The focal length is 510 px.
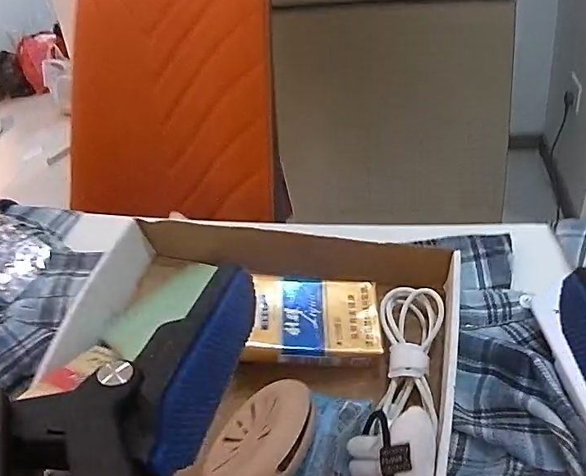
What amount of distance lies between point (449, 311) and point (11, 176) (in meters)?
2.255

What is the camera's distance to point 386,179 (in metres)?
1.154

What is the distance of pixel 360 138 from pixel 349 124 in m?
0.043

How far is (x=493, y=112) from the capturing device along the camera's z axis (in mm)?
977

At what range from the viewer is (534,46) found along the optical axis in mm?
1357

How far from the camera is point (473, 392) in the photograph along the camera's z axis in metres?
0.281

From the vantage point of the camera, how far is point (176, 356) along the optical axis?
91 mm

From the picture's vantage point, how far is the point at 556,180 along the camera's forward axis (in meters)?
1.428

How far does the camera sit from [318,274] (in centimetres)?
35.4

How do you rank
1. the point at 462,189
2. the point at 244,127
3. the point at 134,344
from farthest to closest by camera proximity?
the point at 462,189, the point at 244,127, the point at 134,344

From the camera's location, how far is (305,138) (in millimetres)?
1109

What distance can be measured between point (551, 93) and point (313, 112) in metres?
0.864

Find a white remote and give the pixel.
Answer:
(569, 379)

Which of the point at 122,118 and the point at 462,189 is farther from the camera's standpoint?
the point at 462,189

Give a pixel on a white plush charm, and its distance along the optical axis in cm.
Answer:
(397, 446), 22.3 cm

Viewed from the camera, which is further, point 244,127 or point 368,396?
point 244,127

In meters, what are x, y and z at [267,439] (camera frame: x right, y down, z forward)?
(-0.015, 0.095, 0.224)

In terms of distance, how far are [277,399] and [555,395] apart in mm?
147

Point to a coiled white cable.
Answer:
[414, 322]

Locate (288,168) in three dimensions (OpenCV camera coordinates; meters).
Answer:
(-0.011, -0.162, 1.185)
